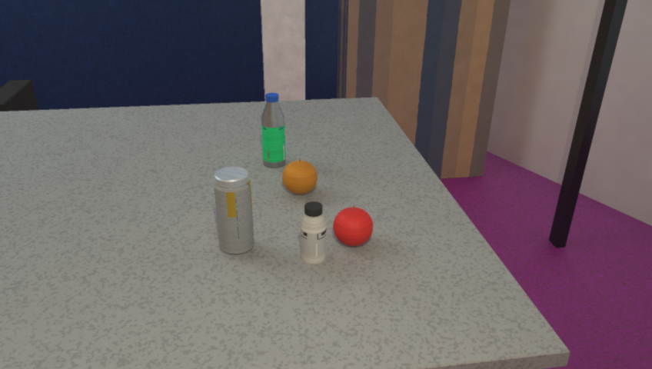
| point (336, 325) depth from viewpoint | 80 centimeters |
| farther-by point (264, 136) vs the bottle seen at (313, 234) | 34 centimeters |
| point (153, 202) observed depth | 112 centimeters |
| foreground pick, point (24, 237) vs point (255, 183) | point (24, 237) |
| point (254, 161) rearward offset from point (241, 246) | 36 centimeters |
| the jar seen at (234, 210) depth from viewpoint | 91 centimeters |
| distance between the jar seen at (234, 210) and the bottle seen at (313, 234) | 14 centimeters |
